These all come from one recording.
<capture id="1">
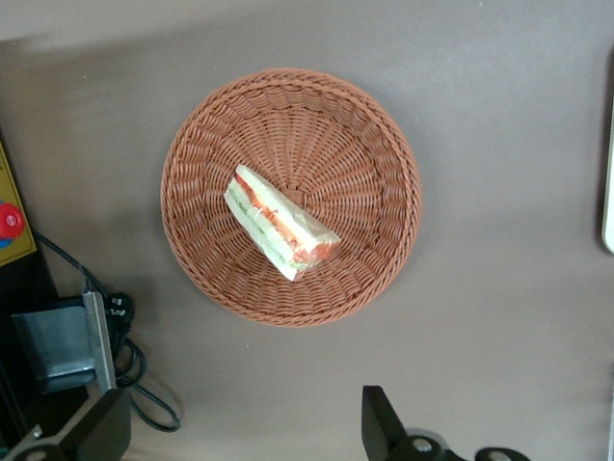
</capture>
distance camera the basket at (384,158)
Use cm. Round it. 46
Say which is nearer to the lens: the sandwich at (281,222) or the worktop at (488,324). sandwich
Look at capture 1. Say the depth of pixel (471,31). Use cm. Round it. 45
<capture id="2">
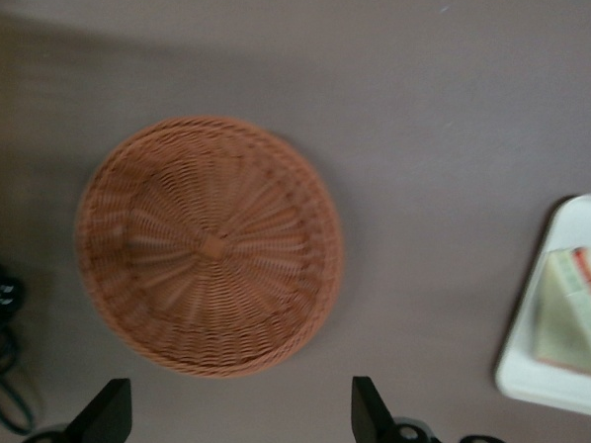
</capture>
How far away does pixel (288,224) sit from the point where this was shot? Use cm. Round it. 45
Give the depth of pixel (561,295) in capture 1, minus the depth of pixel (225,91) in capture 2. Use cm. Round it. 9
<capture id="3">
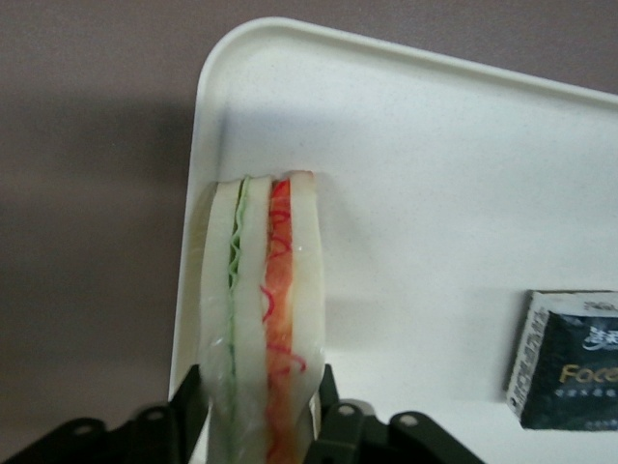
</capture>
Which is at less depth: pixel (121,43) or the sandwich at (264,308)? sandwich at (264,308)
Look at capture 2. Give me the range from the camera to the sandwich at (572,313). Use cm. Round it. 45
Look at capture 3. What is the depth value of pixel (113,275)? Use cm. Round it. 20
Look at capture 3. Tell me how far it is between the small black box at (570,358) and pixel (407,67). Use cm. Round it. 16
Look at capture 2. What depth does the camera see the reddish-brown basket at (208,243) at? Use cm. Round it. 46
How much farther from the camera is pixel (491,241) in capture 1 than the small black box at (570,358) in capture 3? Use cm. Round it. 32
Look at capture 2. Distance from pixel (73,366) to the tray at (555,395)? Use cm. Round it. 63
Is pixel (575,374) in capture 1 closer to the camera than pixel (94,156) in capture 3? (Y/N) N
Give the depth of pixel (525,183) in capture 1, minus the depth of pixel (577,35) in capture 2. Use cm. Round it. 8
